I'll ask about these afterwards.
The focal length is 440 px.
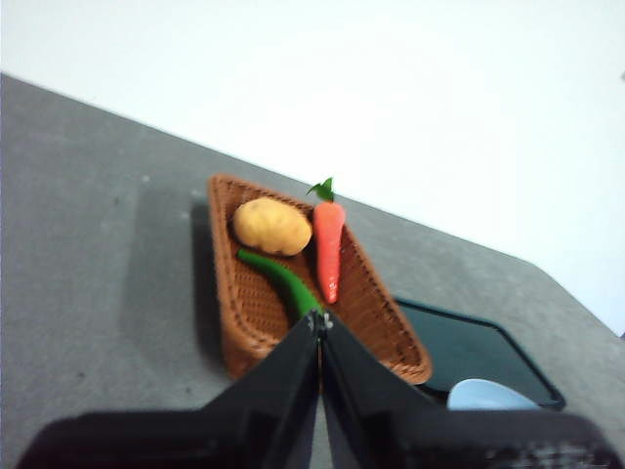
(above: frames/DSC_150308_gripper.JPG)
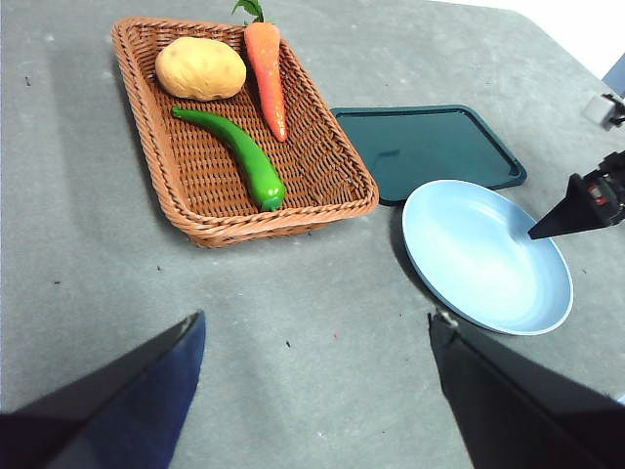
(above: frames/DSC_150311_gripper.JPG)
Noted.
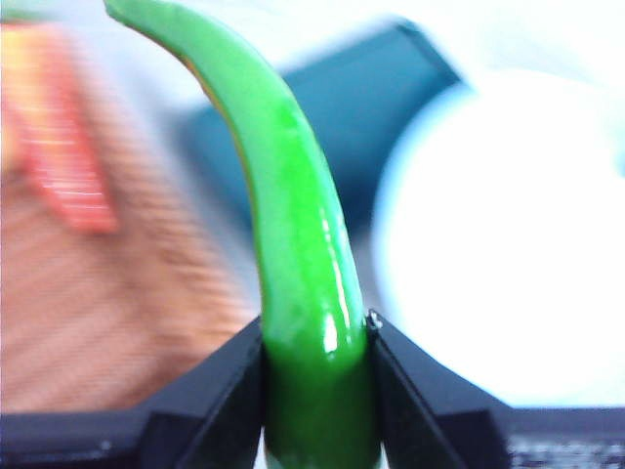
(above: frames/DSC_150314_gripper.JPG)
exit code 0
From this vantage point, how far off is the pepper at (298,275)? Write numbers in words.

Eleven centimetres.

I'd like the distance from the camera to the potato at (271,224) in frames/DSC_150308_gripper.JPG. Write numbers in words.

Fifty centimetres.

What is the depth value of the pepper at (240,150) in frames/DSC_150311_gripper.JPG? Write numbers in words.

Forty-three centimetres.

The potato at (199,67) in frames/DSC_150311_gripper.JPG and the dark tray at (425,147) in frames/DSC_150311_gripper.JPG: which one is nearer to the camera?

The potato.

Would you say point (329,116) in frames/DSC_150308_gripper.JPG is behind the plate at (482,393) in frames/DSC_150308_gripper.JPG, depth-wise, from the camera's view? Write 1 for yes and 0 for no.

1

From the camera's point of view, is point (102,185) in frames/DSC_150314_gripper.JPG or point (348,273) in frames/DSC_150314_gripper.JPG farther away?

Point (102,185) in frames/DSC_150314_gripper.JPG.

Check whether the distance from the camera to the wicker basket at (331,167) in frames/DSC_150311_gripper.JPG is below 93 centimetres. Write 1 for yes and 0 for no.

1

